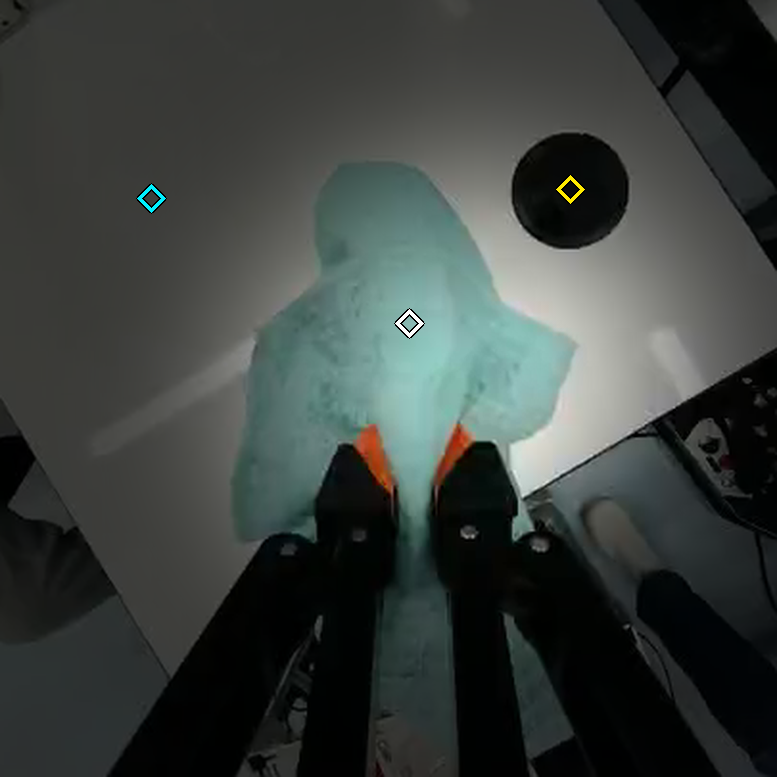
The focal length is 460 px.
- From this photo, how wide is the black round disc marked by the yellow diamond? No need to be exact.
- Roughly 9 centimetres
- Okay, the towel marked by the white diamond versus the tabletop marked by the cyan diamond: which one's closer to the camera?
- The towel
